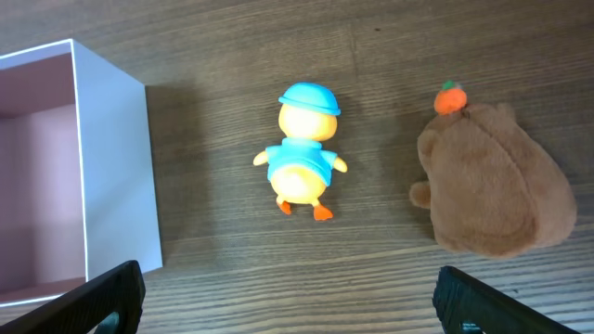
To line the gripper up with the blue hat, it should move 0.4 inches right and 0.8 inches up.
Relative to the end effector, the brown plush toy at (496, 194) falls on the right.
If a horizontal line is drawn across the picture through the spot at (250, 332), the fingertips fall above it.
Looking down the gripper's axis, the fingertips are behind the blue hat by 7.0 inches.
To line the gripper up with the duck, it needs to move 0.2 inches right.
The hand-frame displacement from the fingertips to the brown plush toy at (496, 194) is 4.9 inches right, 0.8 inches down and 3.5 inches forward.
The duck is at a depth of 9.3 inches.
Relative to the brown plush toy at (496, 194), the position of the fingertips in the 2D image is lower.
